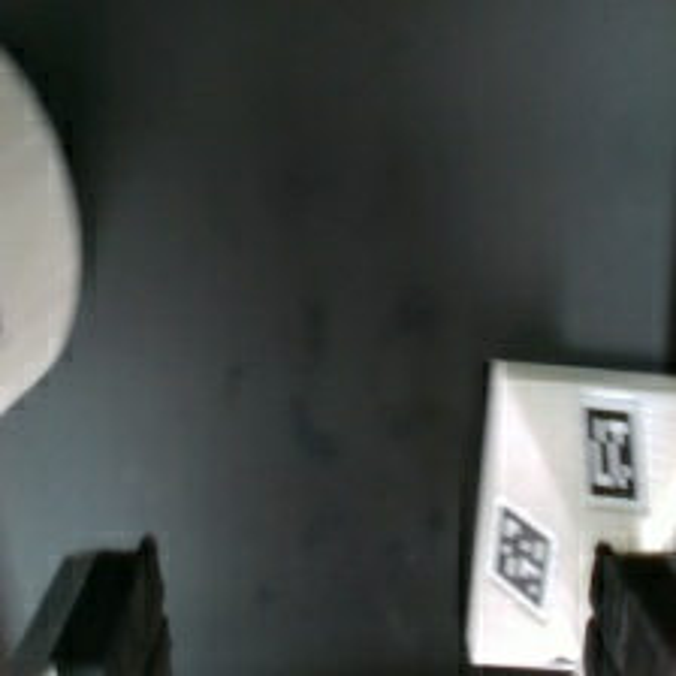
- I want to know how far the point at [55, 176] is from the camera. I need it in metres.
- Close to 0.179 m.
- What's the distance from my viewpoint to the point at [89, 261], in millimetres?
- 193 mm or so.
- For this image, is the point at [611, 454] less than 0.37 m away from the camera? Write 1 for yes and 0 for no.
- 1
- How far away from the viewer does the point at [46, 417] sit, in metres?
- 0.208 m from the camera.
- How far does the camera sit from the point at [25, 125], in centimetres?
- Around 17.0 cm.
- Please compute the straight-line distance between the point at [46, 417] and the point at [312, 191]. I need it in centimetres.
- ~13.0 cm
